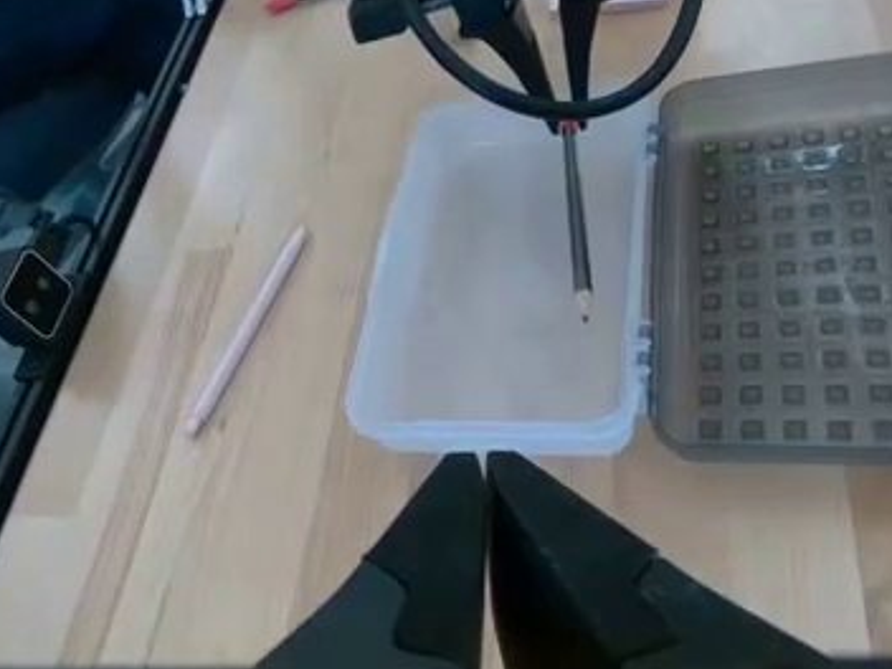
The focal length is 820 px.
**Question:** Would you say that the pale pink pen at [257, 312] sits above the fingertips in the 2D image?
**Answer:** yes

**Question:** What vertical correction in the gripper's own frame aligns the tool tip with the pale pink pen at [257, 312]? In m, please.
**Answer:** 0.085 metres down

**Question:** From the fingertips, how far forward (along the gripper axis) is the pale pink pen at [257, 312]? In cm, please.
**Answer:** 35.5 centimetres

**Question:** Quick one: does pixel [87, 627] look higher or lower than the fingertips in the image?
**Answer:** lower

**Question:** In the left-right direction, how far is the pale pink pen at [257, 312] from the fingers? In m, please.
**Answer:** 0.110 metres to the left

